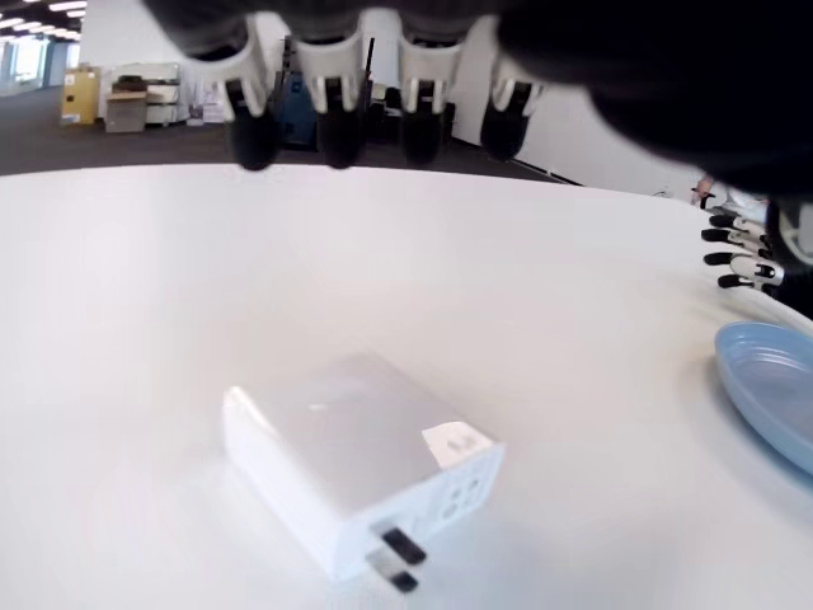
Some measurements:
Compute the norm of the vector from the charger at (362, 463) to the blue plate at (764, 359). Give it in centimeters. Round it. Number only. 27
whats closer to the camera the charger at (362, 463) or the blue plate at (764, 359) charger
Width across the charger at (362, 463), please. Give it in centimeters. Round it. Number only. 6
